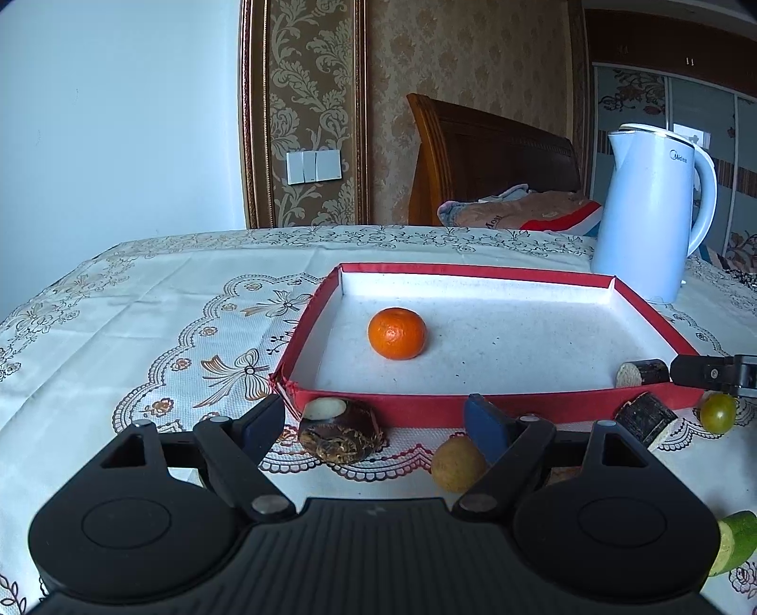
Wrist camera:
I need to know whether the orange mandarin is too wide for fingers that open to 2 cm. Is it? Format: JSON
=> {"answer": true}
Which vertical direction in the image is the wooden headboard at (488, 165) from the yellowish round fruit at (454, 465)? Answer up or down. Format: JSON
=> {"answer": "up"}
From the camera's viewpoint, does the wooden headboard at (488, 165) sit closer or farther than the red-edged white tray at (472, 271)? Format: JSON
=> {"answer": "farther"}
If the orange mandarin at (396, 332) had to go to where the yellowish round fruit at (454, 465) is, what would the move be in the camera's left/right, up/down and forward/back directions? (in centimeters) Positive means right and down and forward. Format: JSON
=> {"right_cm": 2.3, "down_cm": 6.0, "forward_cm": -9.6}
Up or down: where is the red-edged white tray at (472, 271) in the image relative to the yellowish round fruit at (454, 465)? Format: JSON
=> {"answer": "up"}
